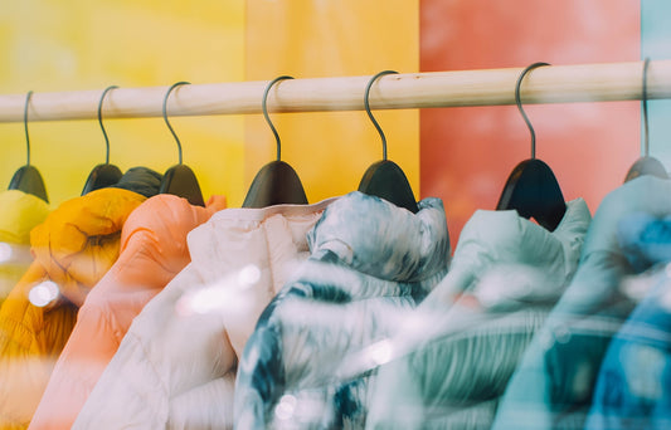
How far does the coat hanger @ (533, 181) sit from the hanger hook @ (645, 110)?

A straight line from the hanger hook @ (645, 110) to the coat hanger @ (533, 181) would be 142 mm long.

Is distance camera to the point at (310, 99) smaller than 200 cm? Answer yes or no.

Yes.

